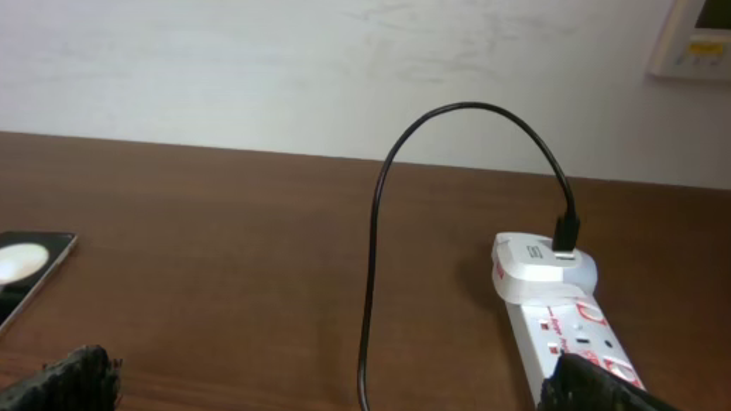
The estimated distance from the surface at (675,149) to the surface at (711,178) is 73mm.
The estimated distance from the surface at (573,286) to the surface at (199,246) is 326mm.
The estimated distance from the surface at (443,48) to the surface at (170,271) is 406mm.
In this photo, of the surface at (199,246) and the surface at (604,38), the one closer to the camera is the surface at (199,246).
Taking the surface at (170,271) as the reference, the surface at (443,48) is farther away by 176mm.
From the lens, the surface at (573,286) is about 359mm away.
